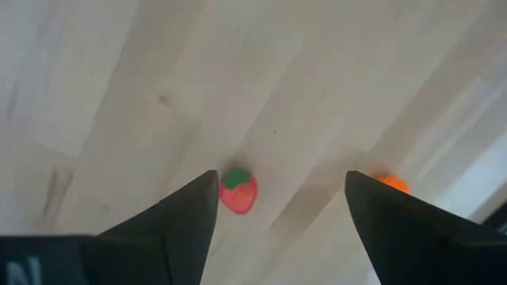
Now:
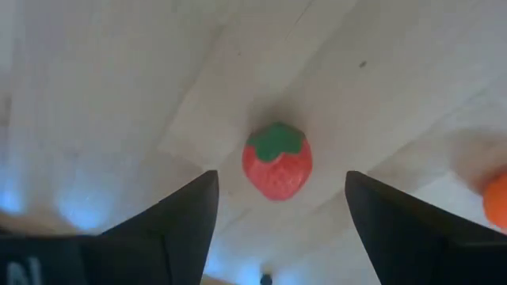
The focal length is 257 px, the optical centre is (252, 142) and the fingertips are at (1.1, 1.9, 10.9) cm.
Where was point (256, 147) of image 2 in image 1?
[225, 182]
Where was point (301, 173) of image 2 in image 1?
[252, 195]
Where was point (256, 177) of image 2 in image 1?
[225, 199]
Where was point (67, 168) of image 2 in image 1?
[101, 217]
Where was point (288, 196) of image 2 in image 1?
[246, 210]
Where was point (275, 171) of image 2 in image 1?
[236, 195]
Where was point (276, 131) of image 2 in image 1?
[234, 172]
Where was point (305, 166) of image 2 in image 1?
[253, 191]
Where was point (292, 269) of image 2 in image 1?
out of view
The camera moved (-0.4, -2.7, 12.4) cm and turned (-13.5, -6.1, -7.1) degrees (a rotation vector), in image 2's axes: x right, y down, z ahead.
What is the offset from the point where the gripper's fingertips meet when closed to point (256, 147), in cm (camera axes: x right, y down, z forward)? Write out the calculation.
In image 1: (225, 182)
Lens distortion: small
Without the rotation = (225, 182) rotated by (13.5, 6.1, 7.1) degrees = (252, 119)
Shift in y = 119 − 147 = -28 px
Pixels from centre = 119 − 142 = -23 px
Depth = (focal length × move down − pixels from centre × move ahead) ÷ shift = (257 × (-2.7) − (-23) × 12.4) ÷ (-28) = (-693.9 − (-285.2)) ÷ (-28) = -408.7 ÷ (-28) = 14.6 cm
Right of the camera = (x − centre x) × depth ÷ focal length = (256 − 252) × 14.6 ÷ 257 = 0.2 cm
Down from the camera = (y − centre y) × depth ÷ focal length = (147 − 142) × 14.6 ÷ 257 = 0.3 cm
Offset = (right, down, depth) − fingertips = (0.2, 0.3, 14.6) − (1.1, 1.9, 10.9) = (-0.9, -1.6, 3.7) cm
Is that point where the fingertips would close? no
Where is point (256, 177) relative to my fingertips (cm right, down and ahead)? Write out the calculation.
In image 1: (225, 199)
Lens distortion: small
Without the rotation = (225, 199) rotated by (13.5, 6.1, 7.1) degrees = (250, 136)
Shift in y = 136 − 177 = -41 px
Pixels from centre = 136 − 142 = -6 px
Depth = (focal length × move down − pixels from centre × move ahead) ÷ shift = (257 × (-2.7) − (-6) × 12.4) ÷ (-41) = (-693.9 − (-74.4)) ÷ (-41) = -619.5 ÷ (-41) = 15.1 cm
Right of the camera = (x − centre x) × depth ÷ focal length = (256 − 252) × 15.1 ÷ 257 = 0.2 cm
Down from the camera = (y − centre y) × depth ÷ focal length = (177 − 142) × 15.1 ÷ 257 = 2.1 cm
Offset = (right, down, depth) − fingertips = (0.2, 2.1, 15.1) − (1.1, 1.9, 10.9) = (-0.9, 0.2, 4.2) cm
Is that point where the fingertips would close? no
